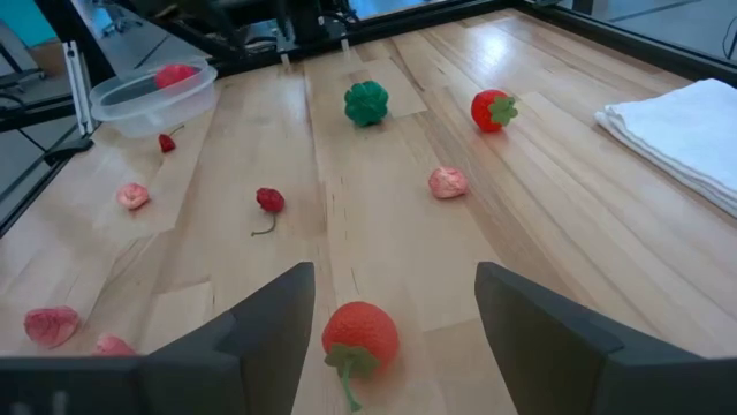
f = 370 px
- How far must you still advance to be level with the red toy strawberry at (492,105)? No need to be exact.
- 10 in
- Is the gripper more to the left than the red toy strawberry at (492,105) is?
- yes
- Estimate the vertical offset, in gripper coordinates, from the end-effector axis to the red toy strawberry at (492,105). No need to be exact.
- 1 in up
